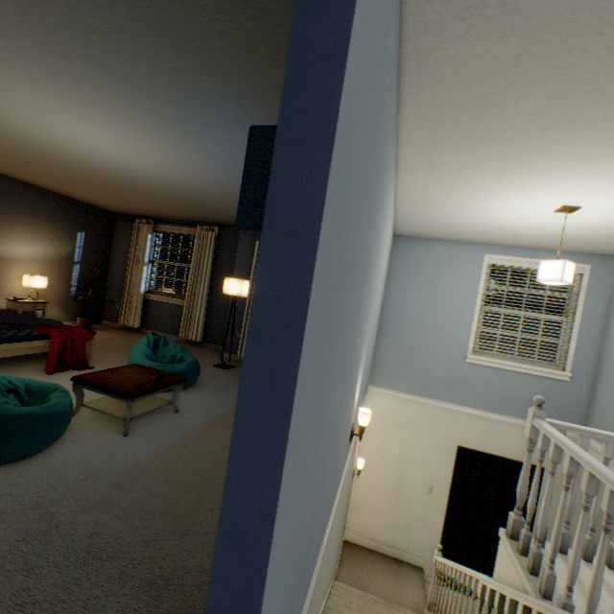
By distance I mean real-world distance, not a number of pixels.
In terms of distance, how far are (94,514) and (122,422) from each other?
1.14 meters

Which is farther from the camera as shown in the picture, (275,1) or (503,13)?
(275,1)

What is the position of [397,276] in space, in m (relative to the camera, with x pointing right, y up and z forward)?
(1.43, 0.48, 4.83)

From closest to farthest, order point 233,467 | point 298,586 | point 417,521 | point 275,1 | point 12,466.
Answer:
point 233,467
point 298,586
point 275,1
point 12,466
point 417,521

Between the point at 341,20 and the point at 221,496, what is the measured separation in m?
2.32

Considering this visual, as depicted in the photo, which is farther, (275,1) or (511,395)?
(511,395)

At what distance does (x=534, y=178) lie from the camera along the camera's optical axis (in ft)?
7.69

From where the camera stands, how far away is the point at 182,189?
4.13 m

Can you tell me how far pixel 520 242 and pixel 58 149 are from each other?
5.69 metres

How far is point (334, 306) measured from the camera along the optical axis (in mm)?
848

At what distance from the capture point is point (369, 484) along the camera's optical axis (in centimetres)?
494

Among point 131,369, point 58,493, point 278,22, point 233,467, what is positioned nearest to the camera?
point 233,467

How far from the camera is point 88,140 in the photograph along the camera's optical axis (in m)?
2.95

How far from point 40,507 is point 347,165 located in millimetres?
2299

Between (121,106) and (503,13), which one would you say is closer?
(503,13)

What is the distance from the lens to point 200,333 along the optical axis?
20.0ft

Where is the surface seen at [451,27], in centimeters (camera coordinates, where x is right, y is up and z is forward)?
(57, 111, 122)

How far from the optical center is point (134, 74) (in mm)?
1831

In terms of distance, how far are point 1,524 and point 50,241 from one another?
5.72 metres

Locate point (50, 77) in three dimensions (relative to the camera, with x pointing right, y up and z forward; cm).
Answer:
(-167, 149, 200)

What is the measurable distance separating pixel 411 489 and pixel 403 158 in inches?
187

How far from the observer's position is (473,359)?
14.9 feet

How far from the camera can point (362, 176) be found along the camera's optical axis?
948 millimetres
